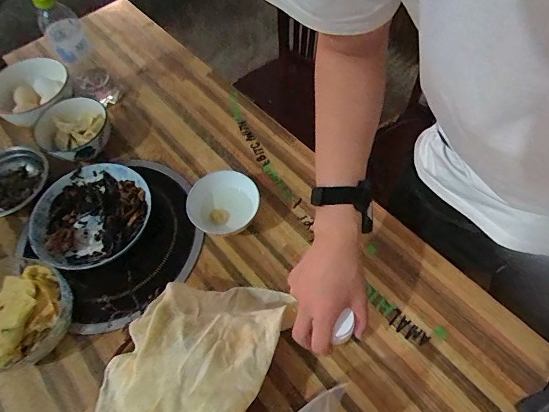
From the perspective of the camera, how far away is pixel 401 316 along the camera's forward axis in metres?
0.532

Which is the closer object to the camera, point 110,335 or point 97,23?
point 110,335

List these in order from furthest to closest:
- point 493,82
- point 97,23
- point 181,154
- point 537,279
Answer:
point 97,23
point 181,154
point 537,279
point 493,82

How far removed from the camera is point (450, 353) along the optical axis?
50.2cm

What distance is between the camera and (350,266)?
1.393 feet

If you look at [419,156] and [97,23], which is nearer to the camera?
[419,156]

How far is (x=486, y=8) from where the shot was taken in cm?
22.7

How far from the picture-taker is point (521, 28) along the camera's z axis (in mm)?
218

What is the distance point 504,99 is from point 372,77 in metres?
0.177

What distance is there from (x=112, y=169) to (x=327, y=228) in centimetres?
41.9

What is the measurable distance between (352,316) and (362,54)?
0.996 feet

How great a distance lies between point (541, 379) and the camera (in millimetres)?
481

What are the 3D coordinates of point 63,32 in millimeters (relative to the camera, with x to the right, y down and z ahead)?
(-379, -312, 659)

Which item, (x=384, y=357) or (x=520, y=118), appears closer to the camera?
(x=520, y=118)

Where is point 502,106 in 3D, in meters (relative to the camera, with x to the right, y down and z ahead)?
(0.168, -0.074, 0.269)

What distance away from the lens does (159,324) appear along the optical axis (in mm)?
439

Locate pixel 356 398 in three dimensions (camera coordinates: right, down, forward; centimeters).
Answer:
(10.8, 25.3, 48.1)

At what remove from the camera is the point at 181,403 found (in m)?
0.400

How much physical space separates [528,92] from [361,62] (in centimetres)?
19.8

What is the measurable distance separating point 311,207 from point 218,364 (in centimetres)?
30.5

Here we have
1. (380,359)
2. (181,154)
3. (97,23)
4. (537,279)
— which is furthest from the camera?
(97,23)

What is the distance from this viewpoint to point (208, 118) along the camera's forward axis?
0.736 metres

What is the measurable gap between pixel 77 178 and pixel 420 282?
0.607 m
